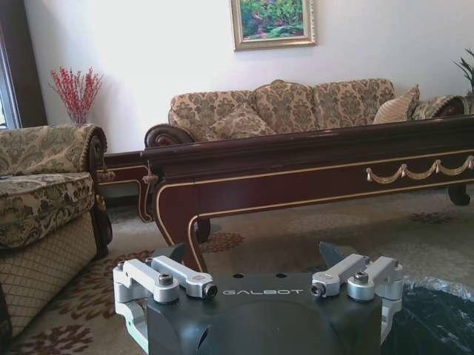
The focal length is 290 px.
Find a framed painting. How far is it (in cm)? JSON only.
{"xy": [264, 24], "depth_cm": 277.8}
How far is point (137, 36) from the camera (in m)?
2.680
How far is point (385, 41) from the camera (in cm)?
292.4
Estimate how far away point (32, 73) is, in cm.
252.2
